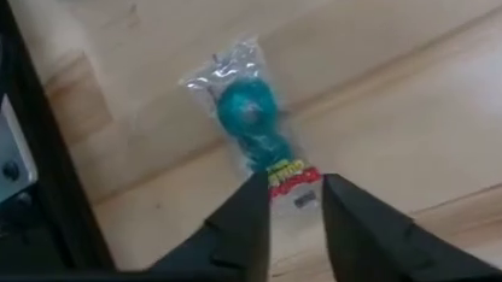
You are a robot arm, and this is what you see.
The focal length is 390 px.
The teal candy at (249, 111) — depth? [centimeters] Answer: 16 cm
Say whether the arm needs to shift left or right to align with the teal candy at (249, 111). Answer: Left
